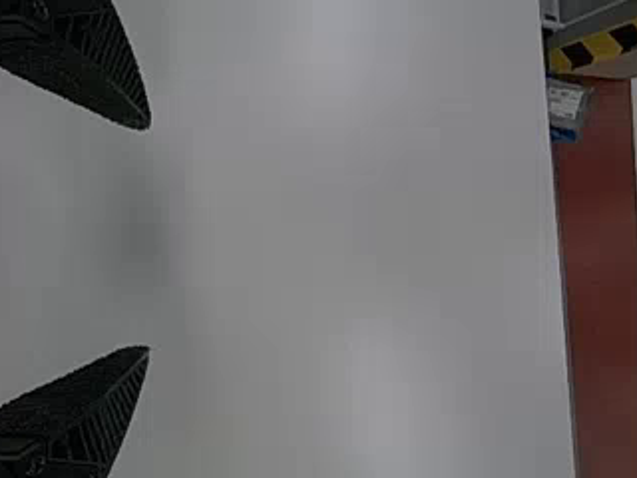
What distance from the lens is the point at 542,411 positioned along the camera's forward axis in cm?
42.6

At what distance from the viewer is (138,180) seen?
0.223 metres

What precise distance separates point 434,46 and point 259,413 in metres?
0.300

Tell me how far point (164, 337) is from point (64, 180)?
3.67 inches

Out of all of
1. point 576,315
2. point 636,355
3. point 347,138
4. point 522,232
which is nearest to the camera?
point 347,138

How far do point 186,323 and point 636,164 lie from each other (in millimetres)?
2953

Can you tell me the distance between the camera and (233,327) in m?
0.251

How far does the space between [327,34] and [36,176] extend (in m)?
0.194

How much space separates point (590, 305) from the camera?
2.140m

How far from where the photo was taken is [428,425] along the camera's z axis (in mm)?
339

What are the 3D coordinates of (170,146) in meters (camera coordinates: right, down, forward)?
(-0.080, -0.050, 0.231)

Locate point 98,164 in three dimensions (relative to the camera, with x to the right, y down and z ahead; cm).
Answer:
(-10.9, -3.7, 21.3)

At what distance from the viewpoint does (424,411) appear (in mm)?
337

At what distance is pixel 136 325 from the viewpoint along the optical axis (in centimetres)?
22.3

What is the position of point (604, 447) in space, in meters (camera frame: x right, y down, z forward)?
(1.487, 1.085, 2.221)

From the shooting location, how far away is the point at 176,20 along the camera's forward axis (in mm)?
232

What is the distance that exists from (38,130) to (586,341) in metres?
2.478

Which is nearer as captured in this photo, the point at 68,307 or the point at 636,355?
the point at 68,307

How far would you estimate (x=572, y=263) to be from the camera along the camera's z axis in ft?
6.708

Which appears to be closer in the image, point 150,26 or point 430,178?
point 150,26

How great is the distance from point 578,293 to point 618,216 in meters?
0.589

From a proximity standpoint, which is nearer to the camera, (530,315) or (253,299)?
(253,299)

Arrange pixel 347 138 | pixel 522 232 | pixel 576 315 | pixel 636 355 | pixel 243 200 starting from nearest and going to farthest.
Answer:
pixel 243 200 < pixel 347 138 < pixel 522 232 < pixel 576 315 < pixel 636 355
